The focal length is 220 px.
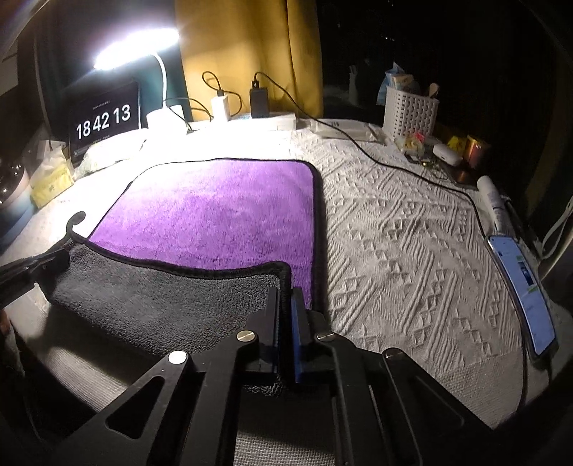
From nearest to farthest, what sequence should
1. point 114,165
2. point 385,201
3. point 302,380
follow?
1. point 302,380
2. point 385,201
3. point 114,165

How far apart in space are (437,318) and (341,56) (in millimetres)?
553

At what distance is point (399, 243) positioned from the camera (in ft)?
0.665

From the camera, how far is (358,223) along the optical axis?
22.4 centimetres

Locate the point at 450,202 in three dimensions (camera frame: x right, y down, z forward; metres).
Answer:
(0.234, -0.044, 0.250)

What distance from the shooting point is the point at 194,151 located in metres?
0.364

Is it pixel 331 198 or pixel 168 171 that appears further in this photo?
pixel 168 171

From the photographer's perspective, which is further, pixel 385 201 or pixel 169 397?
pixel 385 201

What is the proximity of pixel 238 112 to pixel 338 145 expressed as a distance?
267 mm

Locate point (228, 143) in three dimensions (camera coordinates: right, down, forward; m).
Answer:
(-0.109, -0.169, 0.382)

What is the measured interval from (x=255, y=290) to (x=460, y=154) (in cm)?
46.7

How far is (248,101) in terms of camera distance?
0.451 m

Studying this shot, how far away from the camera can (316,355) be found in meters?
0.071

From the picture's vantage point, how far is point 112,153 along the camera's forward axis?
14.16 inches

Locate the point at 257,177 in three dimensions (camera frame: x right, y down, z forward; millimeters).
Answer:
(-38, -74, 285)

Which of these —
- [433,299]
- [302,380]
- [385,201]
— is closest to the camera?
[302,380]

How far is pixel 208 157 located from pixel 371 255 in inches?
11.67

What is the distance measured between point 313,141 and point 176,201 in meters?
0.261

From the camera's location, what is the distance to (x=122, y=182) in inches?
11.94

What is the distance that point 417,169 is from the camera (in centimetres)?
31.2

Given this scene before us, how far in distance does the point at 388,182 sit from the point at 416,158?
0.112 metres

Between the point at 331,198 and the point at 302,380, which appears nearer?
the point at 302,380

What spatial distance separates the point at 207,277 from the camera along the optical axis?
173mm
